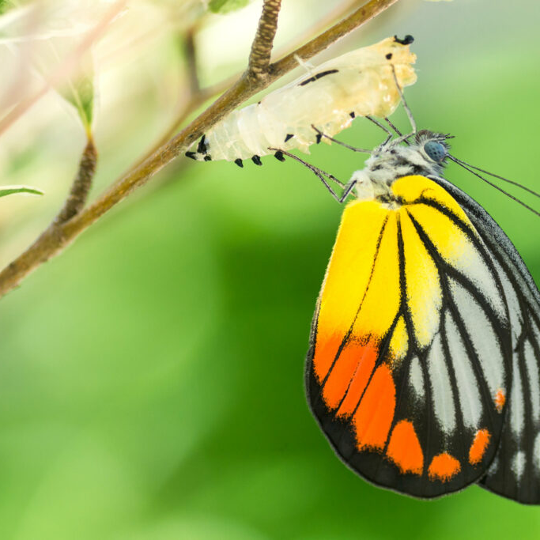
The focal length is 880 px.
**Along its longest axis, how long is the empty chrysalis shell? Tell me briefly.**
The actual length of the empty chrysalis shell is close to 0.02 m.

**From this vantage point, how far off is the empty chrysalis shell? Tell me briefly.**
Along the camera's viewing axis, the empty chrysalis shell is 0.07 m out.

